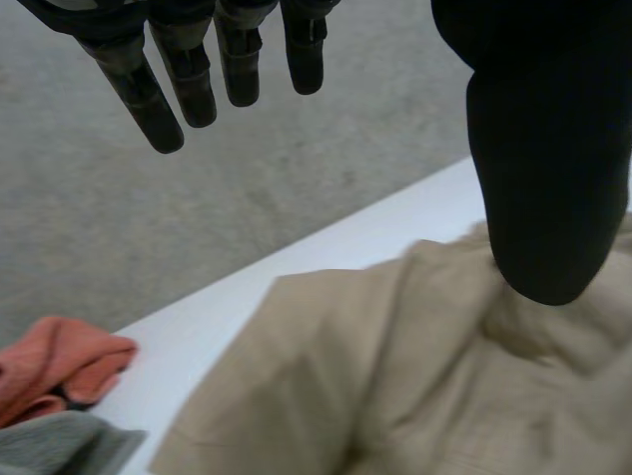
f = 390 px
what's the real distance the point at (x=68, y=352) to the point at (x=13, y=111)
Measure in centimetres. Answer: That's roughly 35.5 cm.
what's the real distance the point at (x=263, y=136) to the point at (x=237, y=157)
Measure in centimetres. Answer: That's roughly 6.1 cm.
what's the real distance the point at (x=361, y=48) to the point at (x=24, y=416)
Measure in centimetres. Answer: That's roughly 74.8 cm.
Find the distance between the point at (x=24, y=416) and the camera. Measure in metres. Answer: Around 0.364 m.
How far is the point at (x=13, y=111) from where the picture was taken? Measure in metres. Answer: Around 0.550 m.
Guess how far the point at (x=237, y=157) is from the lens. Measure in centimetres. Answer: Depth: 69.1 cm.
